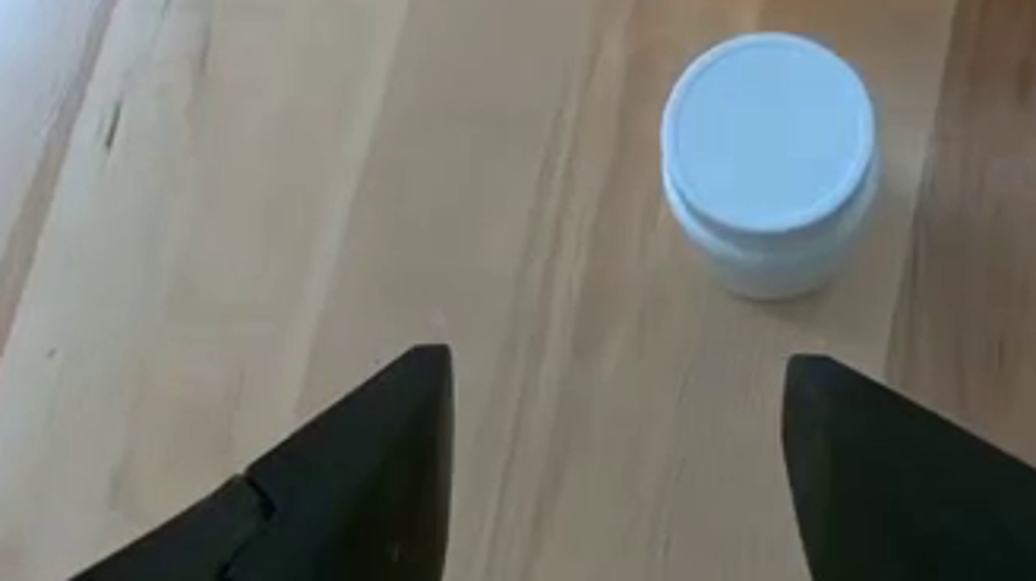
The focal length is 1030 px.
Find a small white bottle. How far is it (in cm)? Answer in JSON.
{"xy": [769, 162], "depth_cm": 17.3}
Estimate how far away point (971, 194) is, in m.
0.231
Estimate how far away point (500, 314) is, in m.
0.251
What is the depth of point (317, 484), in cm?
7.6
